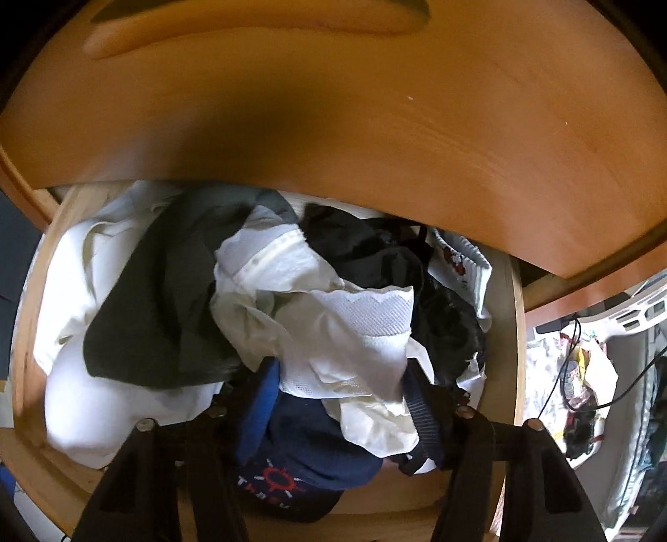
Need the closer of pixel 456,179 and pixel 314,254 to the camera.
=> The nearer one is pixel 456,179.
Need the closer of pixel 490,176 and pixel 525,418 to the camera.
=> The nearer one is pixel 490,176.
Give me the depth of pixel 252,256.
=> Roughly 4.2 in from the viewpoint.
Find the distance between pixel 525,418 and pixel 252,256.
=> They're about 21.2 in apart.
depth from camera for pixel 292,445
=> 4.1 in, roughly.
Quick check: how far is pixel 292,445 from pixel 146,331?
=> roughly 3.8 in
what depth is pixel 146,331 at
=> About 4.3 in.
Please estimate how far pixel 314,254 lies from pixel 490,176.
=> About 3.3 in apart.
